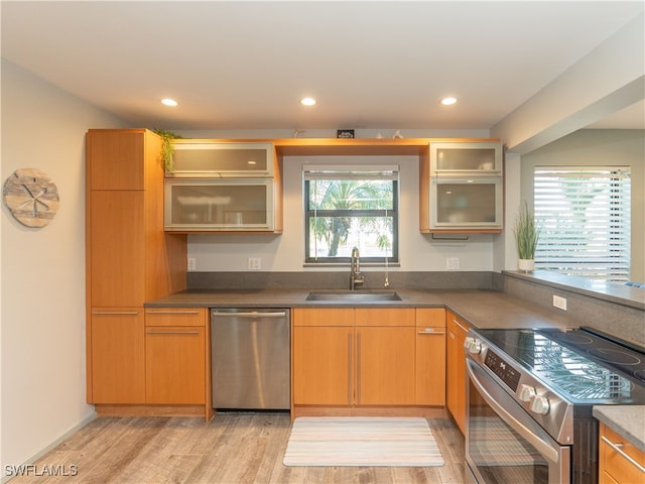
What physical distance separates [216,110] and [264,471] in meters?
2.53

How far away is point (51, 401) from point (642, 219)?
16.3 ft

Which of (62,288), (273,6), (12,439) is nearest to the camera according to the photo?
(273,6)

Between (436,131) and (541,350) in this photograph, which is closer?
(541,350)

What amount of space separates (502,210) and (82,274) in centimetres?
333

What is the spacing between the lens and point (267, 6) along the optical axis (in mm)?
1467

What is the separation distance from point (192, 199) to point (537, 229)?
311 cm

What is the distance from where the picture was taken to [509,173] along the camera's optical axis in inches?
112

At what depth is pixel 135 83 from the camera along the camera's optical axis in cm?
219

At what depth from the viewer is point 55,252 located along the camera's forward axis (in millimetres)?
2240

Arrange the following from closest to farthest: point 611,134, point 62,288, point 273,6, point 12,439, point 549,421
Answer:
point 549,421
point 273,6
point 12,439
point 62,288
point 611,134

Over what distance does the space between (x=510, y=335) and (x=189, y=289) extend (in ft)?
8.49

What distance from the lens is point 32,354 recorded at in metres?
2.07

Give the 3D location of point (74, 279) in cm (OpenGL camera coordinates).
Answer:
(-177, -27, -240)

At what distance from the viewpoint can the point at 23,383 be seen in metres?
2.01

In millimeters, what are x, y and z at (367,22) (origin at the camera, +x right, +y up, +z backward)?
(210, 1026, -1571)

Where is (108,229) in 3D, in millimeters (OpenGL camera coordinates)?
(-1591, 94, -2494)

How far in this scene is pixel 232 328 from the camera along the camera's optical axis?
251 cm

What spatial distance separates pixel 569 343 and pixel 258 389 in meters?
2.00

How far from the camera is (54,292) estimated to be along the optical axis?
87.8 inches

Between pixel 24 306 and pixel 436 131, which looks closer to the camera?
pixel 24 306

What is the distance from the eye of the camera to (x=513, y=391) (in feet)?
4.28
